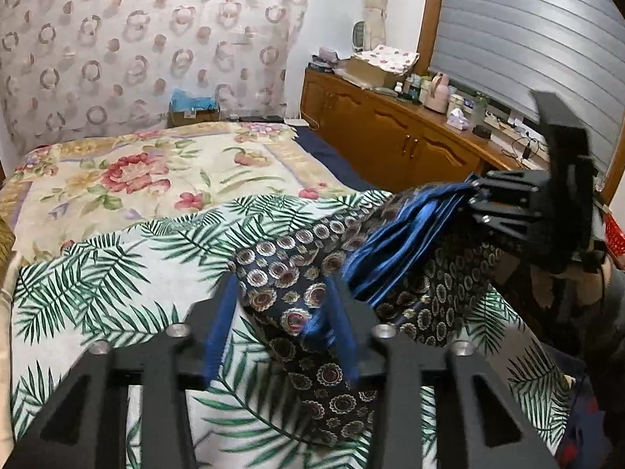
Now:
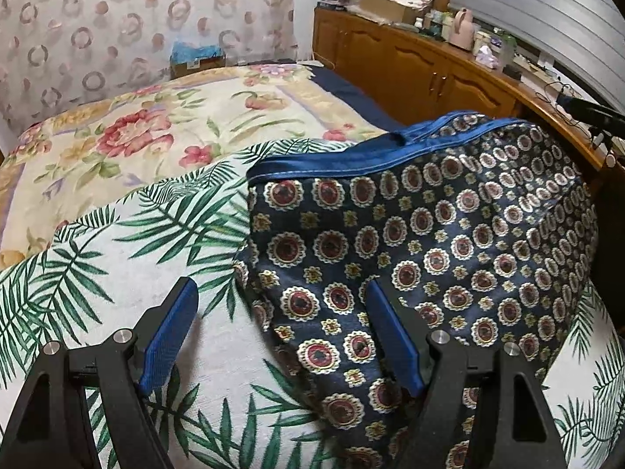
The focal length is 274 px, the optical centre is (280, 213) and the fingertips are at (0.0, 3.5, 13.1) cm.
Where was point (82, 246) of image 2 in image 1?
[127, 250]
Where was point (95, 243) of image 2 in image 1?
[136, 249]
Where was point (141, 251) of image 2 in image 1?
[169, 256]
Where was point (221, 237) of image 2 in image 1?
[219, 253]
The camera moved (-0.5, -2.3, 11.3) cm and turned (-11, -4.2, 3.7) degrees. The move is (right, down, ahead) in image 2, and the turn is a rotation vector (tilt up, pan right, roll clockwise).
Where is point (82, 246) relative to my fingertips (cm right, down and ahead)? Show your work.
In image 1: (127, 250)
Lens distortion: too large to triangulate
Depth ≈ 14.5 cm
Right of the camera ≈ -13.0 cm
Down from the camera ≈ 2.2 cm
Offset = (right, down, depth) − fingertips = (-13.0, 2.2, 14.5) − (0.0, 3.5, 13.1) = (-13.0, -1.3, 1.4) cm
Between the fingers? no
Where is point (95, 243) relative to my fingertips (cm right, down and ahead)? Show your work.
In image 1: (136, 249)
Lens distortion: too large to triangulate
Depth ≈ 14.8 cm
Right of the camera ≈ -12.1 cm
Down from the camera ≈ 2.0 cm
Offset = (right, down, depth) − fingertips = (-12.1, 2.0, 14.8) − (0.0, 3.5, 13.1) = (-12.1, -1.5, 1.7) cm
Between the fingers? no
